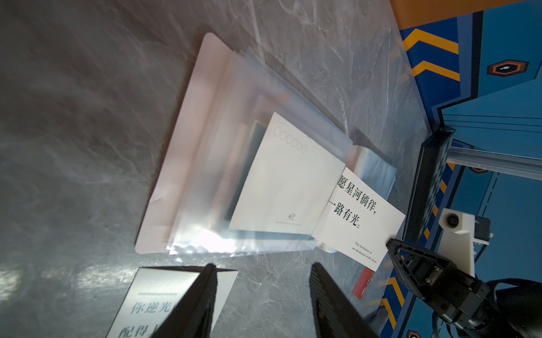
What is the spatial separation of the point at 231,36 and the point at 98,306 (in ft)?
0.622

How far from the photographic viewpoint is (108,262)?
0.120m

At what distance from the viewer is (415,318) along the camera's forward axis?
65.7 cm

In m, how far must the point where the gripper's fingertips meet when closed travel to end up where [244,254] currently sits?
0.103

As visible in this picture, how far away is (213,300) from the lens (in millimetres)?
75

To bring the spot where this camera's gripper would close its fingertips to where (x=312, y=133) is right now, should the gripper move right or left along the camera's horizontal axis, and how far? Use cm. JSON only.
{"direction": "right", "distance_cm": 5.0}

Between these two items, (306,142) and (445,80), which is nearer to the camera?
(306,142)

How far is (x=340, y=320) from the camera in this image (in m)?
0.063

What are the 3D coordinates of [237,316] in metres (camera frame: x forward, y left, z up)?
(0.208, 0.030, -0.155)

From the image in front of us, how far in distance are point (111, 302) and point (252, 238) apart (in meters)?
0.104

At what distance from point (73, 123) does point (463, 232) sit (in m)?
0.443

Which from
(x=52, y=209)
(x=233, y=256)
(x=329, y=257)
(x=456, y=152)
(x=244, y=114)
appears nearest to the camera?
(x=52, y=209)

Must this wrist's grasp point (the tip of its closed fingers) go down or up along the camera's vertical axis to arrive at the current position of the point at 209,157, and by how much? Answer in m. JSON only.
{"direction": "up", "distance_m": 0.057}

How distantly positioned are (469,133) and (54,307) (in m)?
0.856

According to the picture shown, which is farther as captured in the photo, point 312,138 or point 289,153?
point 312,138

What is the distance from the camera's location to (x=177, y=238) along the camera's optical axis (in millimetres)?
143

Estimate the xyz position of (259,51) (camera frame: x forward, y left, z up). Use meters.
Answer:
(0.149, 0.005, 0.084)

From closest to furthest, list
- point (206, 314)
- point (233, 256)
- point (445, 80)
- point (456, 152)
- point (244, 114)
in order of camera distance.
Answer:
point (206, 314) < point (244, 114) < point (233, 256) < point (445, 80) < point (456, 152)

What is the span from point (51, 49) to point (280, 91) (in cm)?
14.0

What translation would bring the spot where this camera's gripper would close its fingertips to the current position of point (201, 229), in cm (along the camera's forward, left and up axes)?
(5.6, 5.1, 0.3)

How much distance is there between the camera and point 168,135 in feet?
0.404

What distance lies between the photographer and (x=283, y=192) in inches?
6.98

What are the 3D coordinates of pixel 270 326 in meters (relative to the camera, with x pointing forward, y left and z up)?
(0.255, -0.007, -0.203)

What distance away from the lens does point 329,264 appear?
32.5cm

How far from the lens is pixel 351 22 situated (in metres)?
0.210

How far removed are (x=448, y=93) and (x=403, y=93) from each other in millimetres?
179

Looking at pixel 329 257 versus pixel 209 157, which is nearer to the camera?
pixel 209 157
